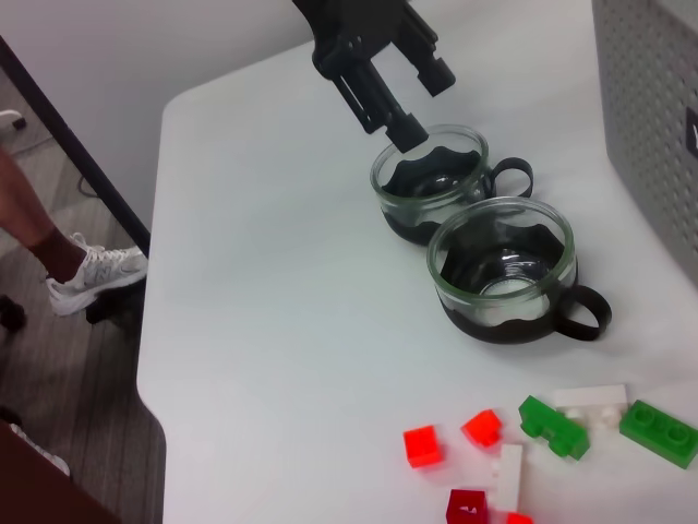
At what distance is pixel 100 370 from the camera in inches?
62.05

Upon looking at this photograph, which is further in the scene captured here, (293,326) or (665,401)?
(293,326)

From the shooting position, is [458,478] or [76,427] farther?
[76,427]

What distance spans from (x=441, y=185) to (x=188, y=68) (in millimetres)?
403

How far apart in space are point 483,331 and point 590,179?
0.462 feet

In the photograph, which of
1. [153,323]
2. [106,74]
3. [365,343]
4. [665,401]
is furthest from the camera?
[106,74]

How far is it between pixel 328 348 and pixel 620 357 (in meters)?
0.161

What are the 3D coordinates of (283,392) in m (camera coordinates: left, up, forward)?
(0.042, -0.074, 0.386)

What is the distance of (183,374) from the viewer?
1.386 feet

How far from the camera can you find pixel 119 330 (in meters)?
1.652

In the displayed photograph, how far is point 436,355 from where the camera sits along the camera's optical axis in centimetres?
36.8

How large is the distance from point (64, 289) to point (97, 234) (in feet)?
1.551

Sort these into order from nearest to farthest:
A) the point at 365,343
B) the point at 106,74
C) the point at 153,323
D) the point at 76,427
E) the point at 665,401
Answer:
the point at 665,401 → the point at 365,343 → the point at 153,323 → the point at 106,74 → the point at 76,427

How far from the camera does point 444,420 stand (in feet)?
1.112

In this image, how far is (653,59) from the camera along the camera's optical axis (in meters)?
0.287

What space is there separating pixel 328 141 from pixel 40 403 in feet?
4.338

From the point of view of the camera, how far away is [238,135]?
0.600 meters

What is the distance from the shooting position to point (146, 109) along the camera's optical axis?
0.754 metres

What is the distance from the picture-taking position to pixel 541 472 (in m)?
0.306

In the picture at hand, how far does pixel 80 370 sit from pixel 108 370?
3.45 inches

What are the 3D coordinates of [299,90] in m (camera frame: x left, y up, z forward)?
(0.053, 0.164, 0.621)

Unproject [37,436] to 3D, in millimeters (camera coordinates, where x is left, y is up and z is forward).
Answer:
(713, -383, 1498)

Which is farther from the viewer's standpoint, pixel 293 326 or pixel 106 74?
pixel 106 74
